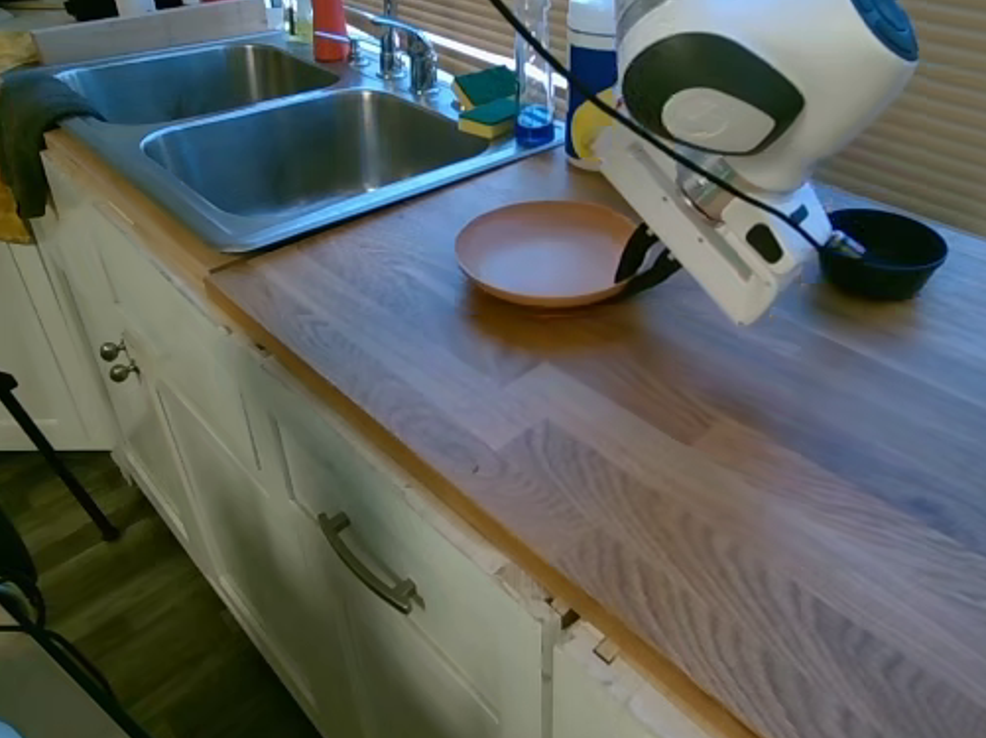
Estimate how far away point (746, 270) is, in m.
0.598
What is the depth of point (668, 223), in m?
0.629
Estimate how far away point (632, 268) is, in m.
0.689
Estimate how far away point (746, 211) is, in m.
0.548
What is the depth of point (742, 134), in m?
0.473
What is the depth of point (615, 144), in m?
0.633
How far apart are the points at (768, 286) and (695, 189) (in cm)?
9.1
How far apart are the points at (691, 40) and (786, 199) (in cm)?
16.7
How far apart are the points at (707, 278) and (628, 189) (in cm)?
9.7
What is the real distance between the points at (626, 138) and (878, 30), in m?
0.222
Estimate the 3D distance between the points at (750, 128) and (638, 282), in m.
0.244
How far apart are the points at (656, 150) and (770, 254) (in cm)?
12.2
